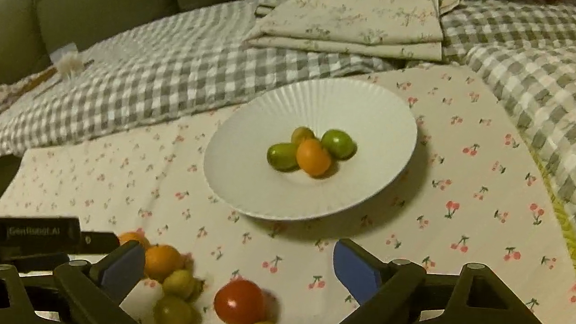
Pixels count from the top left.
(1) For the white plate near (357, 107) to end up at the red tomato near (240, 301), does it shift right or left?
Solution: left
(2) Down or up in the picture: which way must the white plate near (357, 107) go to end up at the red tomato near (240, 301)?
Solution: down
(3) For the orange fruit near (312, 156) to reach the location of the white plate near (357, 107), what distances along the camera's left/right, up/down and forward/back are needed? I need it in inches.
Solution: right 2.4, up 2.2, forward 1.5
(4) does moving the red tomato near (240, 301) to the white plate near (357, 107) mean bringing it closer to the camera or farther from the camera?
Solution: farther
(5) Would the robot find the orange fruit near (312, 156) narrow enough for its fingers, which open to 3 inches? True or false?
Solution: True.
